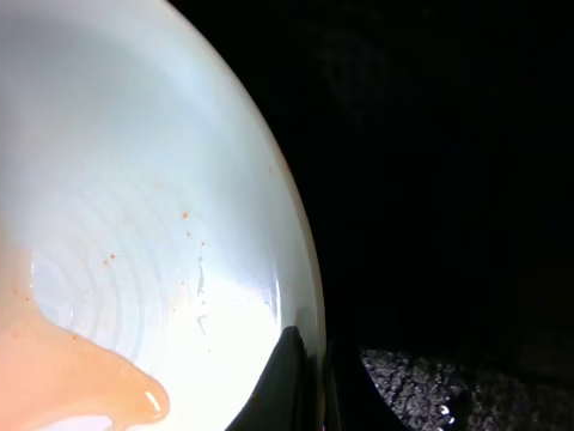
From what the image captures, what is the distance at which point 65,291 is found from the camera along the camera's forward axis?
0.112 meters

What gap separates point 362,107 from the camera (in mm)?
88

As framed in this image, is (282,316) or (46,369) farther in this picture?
(46,369)

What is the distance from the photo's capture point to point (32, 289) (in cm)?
11.5

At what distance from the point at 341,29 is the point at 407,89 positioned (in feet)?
0.065

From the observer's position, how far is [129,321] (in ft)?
0.356

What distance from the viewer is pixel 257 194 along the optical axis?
0.092 m

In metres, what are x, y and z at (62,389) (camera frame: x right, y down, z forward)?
(-0.066, 0.051, 0.117)

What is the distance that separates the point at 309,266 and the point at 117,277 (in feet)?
0.176

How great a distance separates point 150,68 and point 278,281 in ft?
0.195

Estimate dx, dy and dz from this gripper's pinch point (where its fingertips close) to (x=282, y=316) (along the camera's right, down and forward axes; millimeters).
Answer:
(-5, -10, 1)

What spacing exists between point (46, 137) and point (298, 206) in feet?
0.230

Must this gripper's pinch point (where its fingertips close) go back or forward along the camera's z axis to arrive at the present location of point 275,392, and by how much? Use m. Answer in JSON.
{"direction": "back", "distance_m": 0.030}

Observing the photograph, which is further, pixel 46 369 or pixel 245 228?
pixel 46 369

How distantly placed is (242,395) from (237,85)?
79 mm

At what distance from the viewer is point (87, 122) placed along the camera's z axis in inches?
3.96

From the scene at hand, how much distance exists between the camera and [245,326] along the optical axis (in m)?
0.099

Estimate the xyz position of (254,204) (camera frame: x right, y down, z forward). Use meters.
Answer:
(-0.008, -0.003, 0.093)

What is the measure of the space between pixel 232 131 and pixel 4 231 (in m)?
0.076

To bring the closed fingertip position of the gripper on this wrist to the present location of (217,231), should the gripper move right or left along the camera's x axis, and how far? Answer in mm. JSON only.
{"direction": "left", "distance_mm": 21}

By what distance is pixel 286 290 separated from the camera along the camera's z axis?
0.309 feet

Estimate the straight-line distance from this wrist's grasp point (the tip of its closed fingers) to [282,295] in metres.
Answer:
0.016

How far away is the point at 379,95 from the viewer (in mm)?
86

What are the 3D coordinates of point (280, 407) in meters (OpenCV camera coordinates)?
(-0.001, 0.030, 0.061)

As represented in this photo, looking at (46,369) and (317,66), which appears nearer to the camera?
(317,66)
